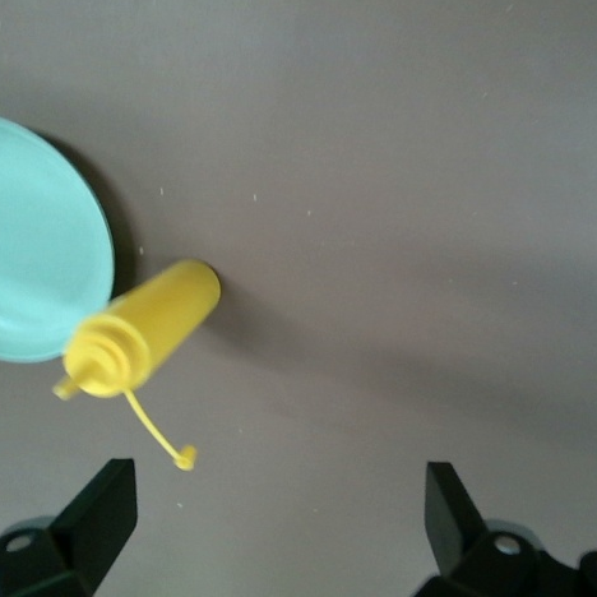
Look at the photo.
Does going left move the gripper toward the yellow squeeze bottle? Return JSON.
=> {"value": true}
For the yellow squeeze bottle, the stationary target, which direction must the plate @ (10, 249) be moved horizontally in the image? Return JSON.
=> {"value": "right"}
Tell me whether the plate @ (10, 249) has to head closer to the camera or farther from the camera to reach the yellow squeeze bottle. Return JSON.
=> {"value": "closer"}
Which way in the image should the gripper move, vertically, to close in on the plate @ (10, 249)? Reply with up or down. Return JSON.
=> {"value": "up"}
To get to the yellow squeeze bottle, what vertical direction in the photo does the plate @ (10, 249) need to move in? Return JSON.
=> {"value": "down"}
